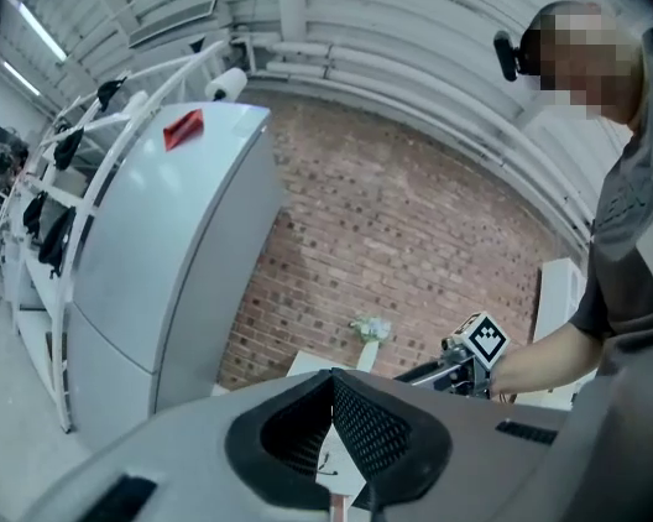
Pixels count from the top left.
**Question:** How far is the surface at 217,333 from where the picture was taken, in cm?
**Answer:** about 72 cm

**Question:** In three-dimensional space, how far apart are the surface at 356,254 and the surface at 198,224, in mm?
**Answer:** about 803 mm

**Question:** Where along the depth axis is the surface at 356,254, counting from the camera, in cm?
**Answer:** about 105 cm

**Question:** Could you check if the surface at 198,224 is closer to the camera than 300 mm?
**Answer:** no

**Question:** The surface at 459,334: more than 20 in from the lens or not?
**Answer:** no

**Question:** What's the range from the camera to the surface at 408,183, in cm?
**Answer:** about 116 cm

